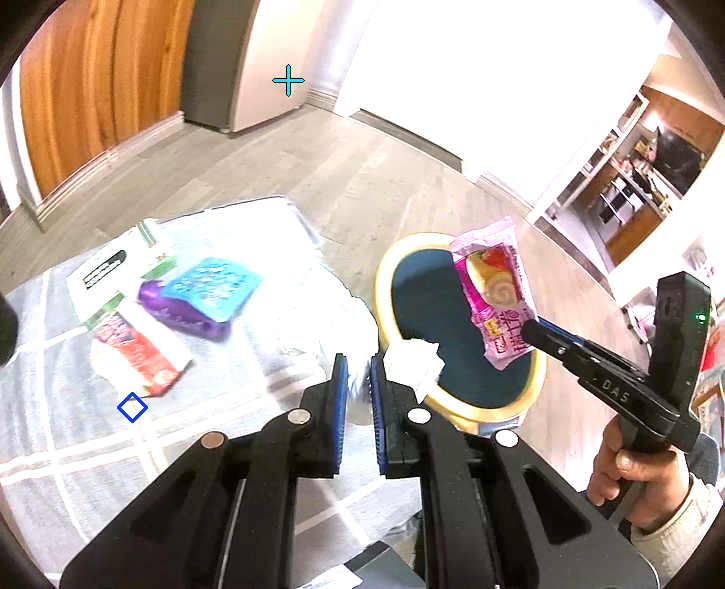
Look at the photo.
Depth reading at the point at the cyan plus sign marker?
85.2 cm
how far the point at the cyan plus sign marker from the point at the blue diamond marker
119.3 cm
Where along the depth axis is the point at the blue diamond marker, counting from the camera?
16.7 cm
